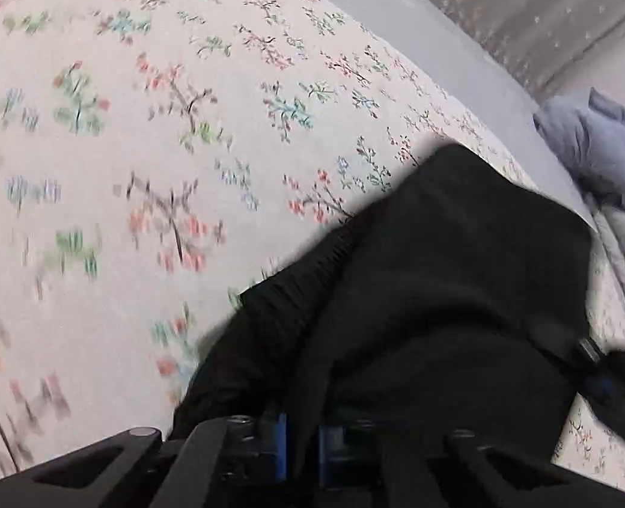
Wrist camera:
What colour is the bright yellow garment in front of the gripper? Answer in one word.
Black
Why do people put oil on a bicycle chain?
Oil reduces friction and helps prevent rust, so the chain runs smoothly and wears more slowly.
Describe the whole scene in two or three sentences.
A gripper at the bottom of the view is close to a piece of dark clothing lying on a pale cover printed with small flowers and sprigs. More fabric is bunched up off to one side, and a grey surface can be seen beyond the cover. The picture is tilted and partly blurred.
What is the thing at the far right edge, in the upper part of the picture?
It is a crumpled piece of bluish-grey fabric.
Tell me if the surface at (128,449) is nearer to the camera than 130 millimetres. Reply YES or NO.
YES
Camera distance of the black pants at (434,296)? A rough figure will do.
200 millimetres
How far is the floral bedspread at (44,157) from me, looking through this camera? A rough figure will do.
166 millimetres
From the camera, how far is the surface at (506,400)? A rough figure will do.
179 millimetres
